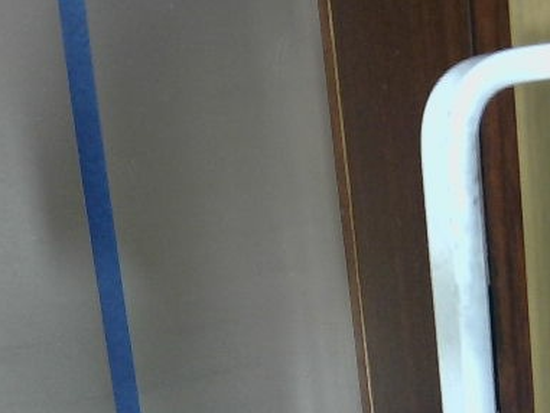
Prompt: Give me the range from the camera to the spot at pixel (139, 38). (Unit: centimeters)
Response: Depth: 27.1 centimeters.

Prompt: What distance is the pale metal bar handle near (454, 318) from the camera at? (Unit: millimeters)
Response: Looks like 147 millimeters.

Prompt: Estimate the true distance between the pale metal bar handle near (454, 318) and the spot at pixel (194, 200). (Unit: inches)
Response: I get 6.2 inches.

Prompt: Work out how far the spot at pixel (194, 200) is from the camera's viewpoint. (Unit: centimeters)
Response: 28.3 centimeters from the camera.

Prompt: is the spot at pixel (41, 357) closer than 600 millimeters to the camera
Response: yes

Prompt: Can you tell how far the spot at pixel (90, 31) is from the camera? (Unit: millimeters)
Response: I'd say 266 millimeters.

